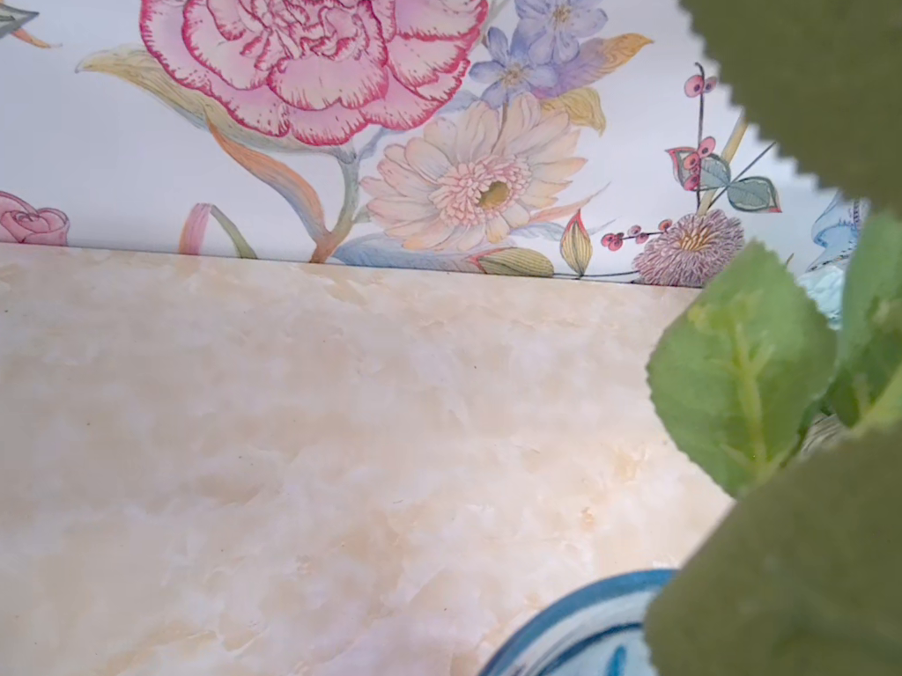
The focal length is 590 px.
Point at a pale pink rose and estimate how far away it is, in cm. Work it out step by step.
Position in the image: (309, 13)
Opposite edges: (141, 25), (481, 25)
Apparent span = 481 - 141 = 340 px
Real span: about 15.9 cm
Depth = focal length * real span / apparent span = 590 * 15.9 / 340 = 27.6 cm
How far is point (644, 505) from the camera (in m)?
0.376
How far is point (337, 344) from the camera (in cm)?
37.4
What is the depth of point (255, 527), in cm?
30.7
